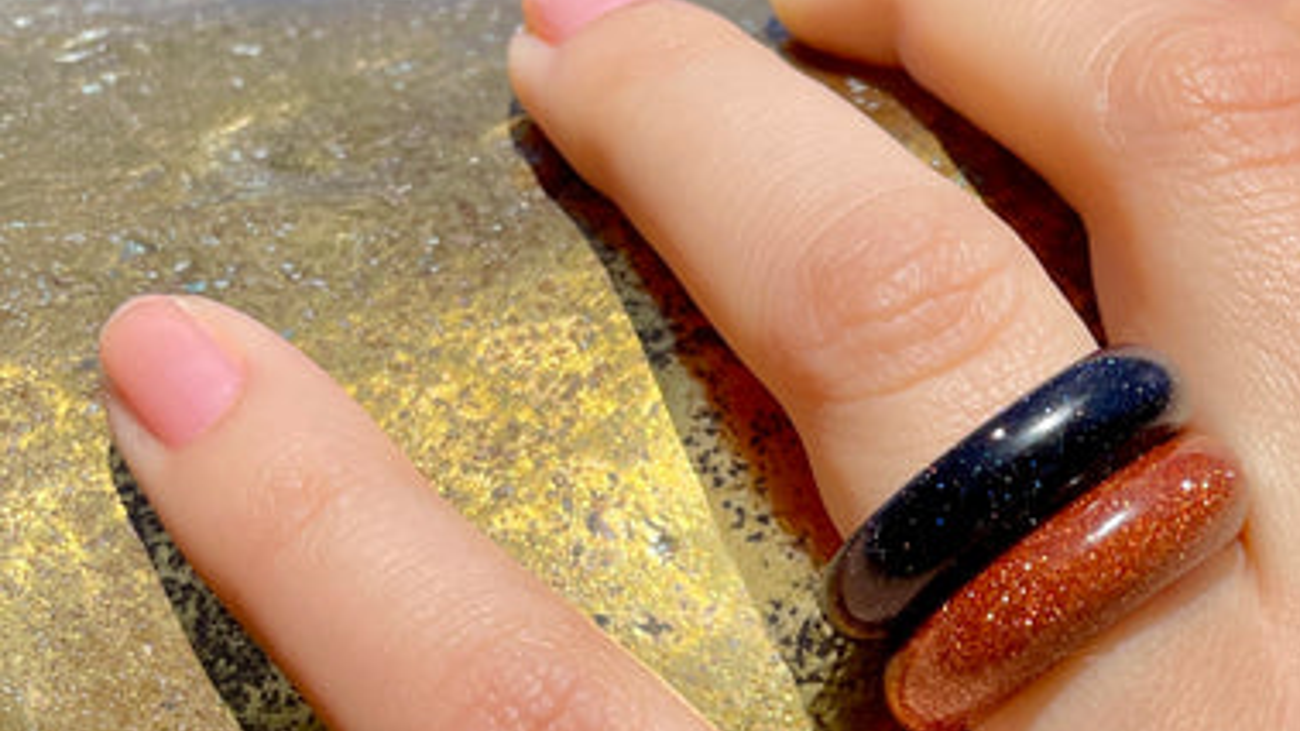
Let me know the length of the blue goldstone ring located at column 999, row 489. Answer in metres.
0.022 m.
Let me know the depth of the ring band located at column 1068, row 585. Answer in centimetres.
14.6 cm.
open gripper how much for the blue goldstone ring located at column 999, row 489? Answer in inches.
0.2 in.
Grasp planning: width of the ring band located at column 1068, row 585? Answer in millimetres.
6 mm.
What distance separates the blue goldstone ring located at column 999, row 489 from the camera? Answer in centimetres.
14.5 cm.
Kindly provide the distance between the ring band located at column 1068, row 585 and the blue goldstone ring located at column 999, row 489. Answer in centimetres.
0.6 cm.
